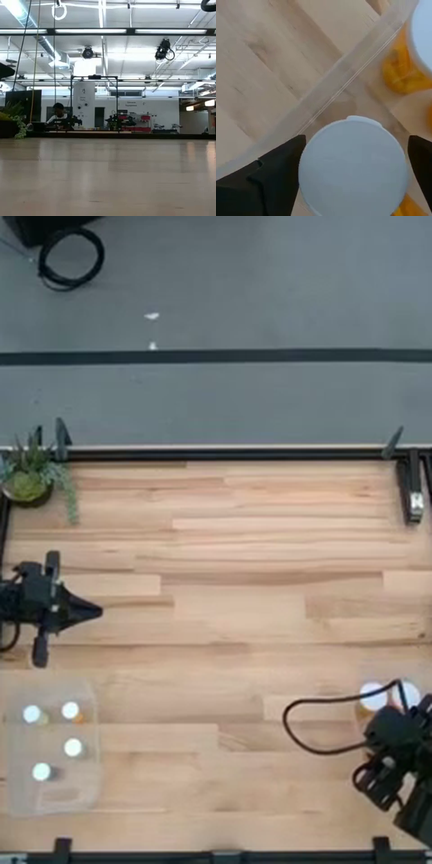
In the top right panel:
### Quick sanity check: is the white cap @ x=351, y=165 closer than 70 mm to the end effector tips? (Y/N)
Y

